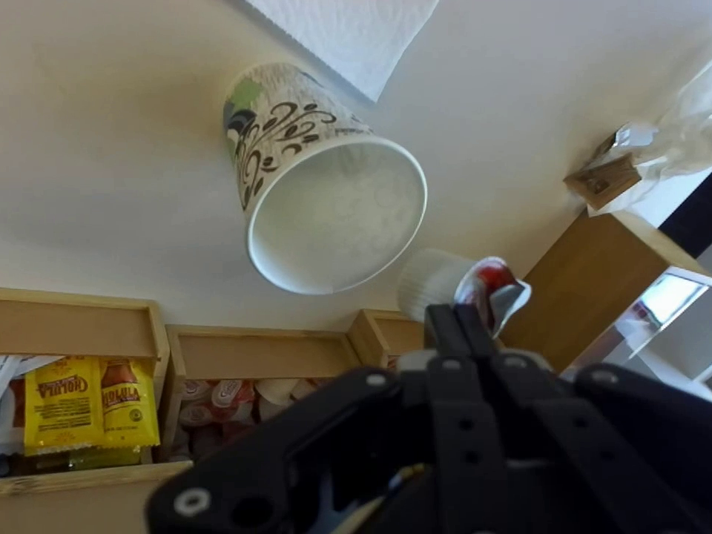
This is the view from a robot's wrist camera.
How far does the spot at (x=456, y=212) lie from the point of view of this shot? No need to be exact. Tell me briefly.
The depth is 46 cm.
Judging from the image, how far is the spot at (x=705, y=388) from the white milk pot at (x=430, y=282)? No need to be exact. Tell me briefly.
320 cm or so.
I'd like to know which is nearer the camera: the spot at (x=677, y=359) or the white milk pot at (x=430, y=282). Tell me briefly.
It looks like the white milk pot at (x=430, y=282) is nearer.
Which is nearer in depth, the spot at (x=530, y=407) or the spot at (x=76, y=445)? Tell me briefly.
Closer: the spot at (x=530, y=407)
